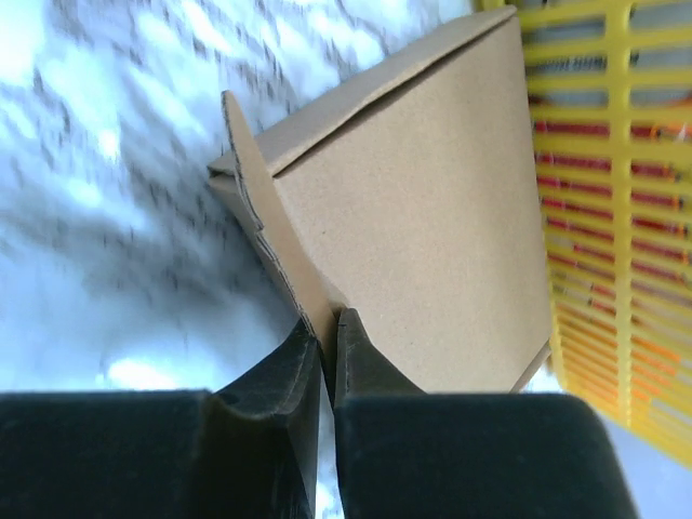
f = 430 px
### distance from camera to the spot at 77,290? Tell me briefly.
Estimated at 12.4 cm.

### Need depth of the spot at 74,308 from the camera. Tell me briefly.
Maybe 12.4 cm.

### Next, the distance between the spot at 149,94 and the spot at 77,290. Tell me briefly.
Around 6.1 cm, point to point.

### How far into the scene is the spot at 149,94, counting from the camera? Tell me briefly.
Maybe 12.2 cm.

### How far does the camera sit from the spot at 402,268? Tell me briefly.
Looks like 15.4 cm.

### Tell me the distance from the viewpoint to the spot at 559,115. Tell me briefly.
The camera is 19.1 cm from the spot at 559,115.

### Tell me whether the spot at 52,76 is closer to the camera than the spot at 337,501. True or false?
true

